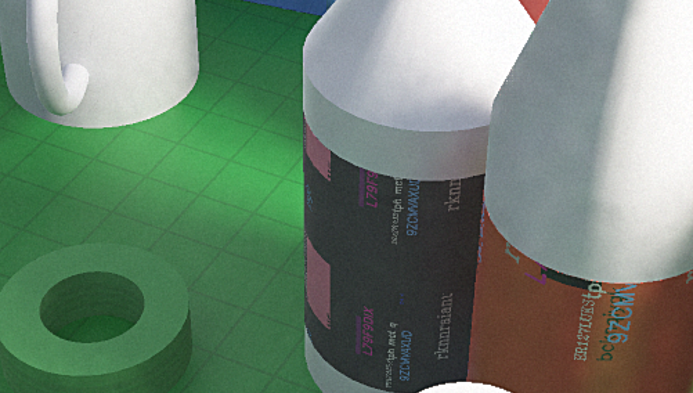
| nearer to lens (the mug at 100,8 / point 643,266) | point 643,266 |
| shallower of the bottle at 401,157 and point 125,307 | the bottle at 401,157 |
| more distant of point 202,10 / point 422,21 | point 202,10 |
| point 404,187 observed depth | 419 millimetres |
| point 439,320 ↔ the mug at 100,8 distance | 186 millimetres |
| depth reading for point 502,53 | 411 millimetres |
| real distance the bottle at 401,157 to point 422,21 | 36 millimetres |
